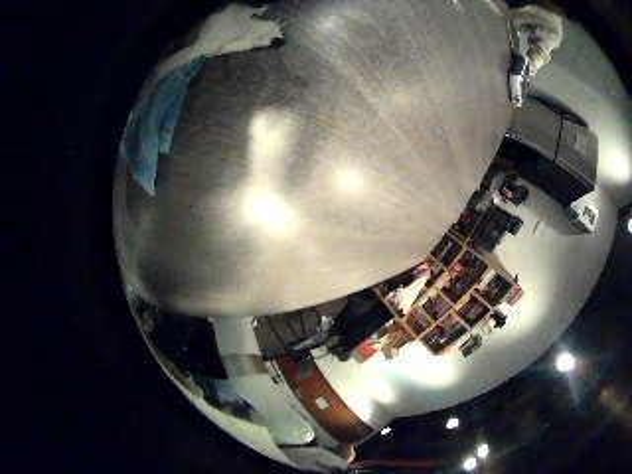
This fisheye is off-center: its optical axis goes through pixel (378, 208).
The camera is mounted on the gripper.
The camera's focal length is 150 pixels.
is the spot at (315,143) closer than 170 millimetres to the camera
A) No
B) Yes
B

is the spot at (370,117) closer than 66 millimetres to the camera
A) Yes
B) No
B

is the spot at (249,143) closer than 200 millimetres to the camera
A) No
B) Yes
B

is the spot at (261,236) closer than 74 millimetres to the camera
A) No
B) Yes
A

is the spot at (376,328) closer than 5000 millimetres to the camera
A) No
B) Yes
B

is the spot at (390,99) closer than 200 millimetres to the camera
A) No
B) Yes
B

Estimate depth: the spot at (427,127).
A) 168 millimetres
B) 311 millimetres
A

